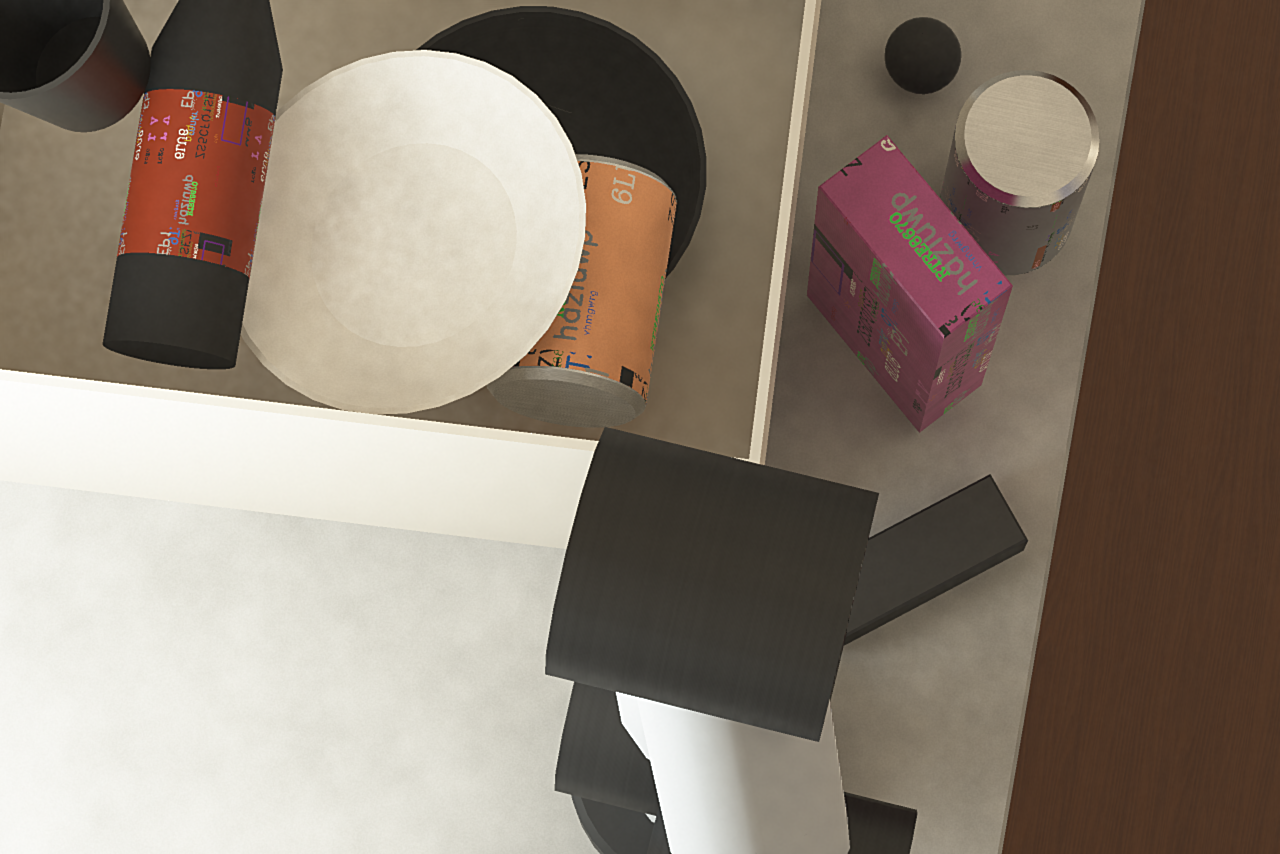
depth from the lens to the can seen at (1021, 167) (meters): 1.6
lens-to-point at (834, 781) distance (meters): 1.4
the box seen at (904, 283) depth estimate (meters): 1.5
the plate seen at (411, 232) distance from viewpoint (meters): 1.6
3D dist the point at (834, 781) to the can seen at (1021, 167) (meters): 0.4
